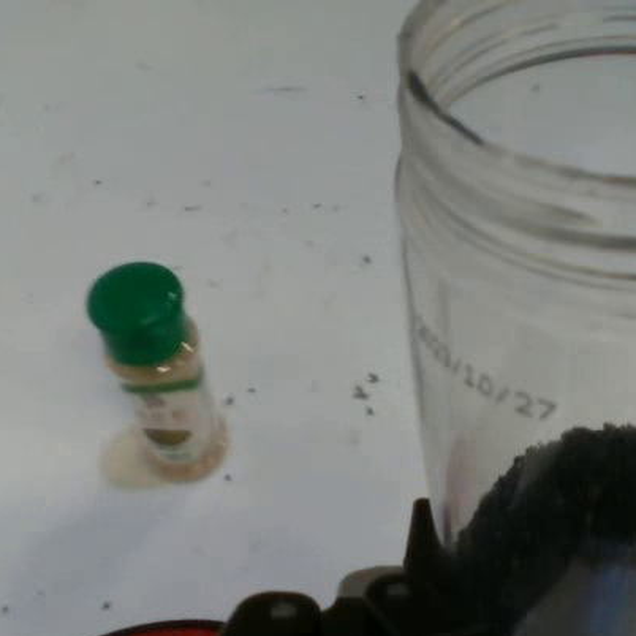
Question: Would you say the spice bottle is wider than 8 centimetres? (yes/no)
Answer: no

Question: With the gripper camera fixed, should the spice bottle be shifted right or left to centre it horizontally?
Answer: right

